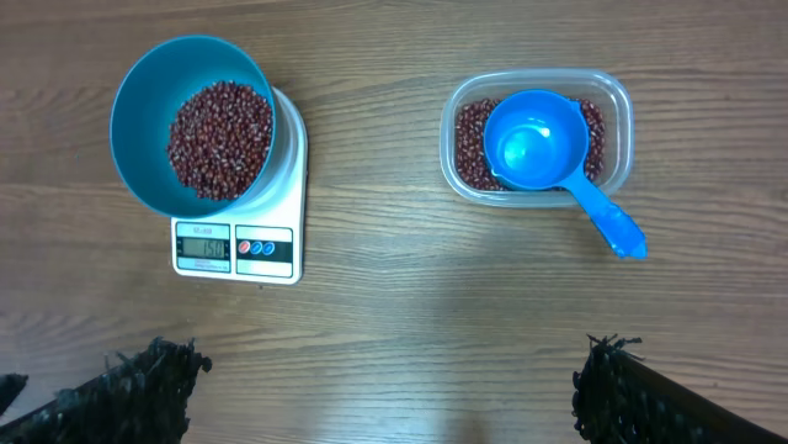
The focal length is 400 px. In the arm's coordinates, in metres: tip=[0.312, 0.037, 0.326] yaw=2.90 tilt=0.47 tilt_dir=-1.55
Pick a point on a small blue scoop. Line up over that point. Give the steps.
Small blue scoop: at (534, 130)
Spot straight below the gripper: (432, 259)
Error right in the image ≈ 0.100 m
Error up in the image ≈ 0.129 m
Image right, in the arm's axes = (cos(yaw), sin(yaw)) = (cos(2.90), sin(2.90)) = (-0.971, 0.239)
Image up, in the arm's axes = (-sin(yaw), cos(yaw)) = (-0.239, -0.971)
Move = error right × image right + error up × image up = 0.100 × (-0.971, 0.239) + 0.129 × (-0.239, -0.971) = (-0.128, -0.101) m
Goal = tip + move = (0.312, 0.037) + (-0.128, -0.101) = (0.184, -0.064) m
Length of the move = √((-0.128)² + (-0.101)²) = 0.163 m
Already lined up (within 0.02 m)? 0.163 ≥ 0.02, so no
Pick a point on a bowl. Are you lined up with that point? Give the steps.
Bowl: at (195, 61)
Spot straight below the gripper: (432, 259)
Error right in the image ≈ -0.231 m
Error up in the image ≈ 0.197 m
Image right, in the arm's axes = (cos(yaw), sin(yaw)) = (cos(2.90), sin(2.90)) = (-0.971, 0.239)
Image up, in the arm's axes = (-sin(yaw), cos(yaw)) = (-0.239, -0.971)
Move = error right × image right + error up × image up = -0.231 × (-0.971, 0.239) + 0.197 × (-0.239, -0.971) = (0.177, -0.246) m
Goal = tip + move = (0.312, 0.037) + (0.177, -0.246) = (0.489, -0.209) m
Length of the move = √(0.177² + (-0.246)²) = 0.303 m
Lined up (within 0.02 m)? 0.303 ≥ 0.02, so no
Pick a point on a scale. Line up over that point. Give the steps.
Scale: at (241, 244)
Spot straight below the gripper: (432, 259)
Error right in the image ≈ -0.209 m
Error up in the image ≈ 0.015 m
Image right, in the arm's axes = (cos(yaw), sin(yaw)) = (cos(2.90), sin(2.90)) = (-0.971, 0.239)
Image up, in the arm's axes = (-sin(yaw), cos(yaw)) = (-0.239, -0.971)
Move = error right × image right + error up × image up = -0.209 × (-0.971, 0.239) + 0.015 × (-0.239, -0.971) = (0.199, -0.065) m
Goal = tip + move = (0.312, 0.037) + (0.199, -0.065) = (0.511, -0.028) m
Length of the move = √(0.199² + (-0.065)²) = 0.209 m
Already lined up (within 0.02 m)? 0.209 ≥ 0.02, so no
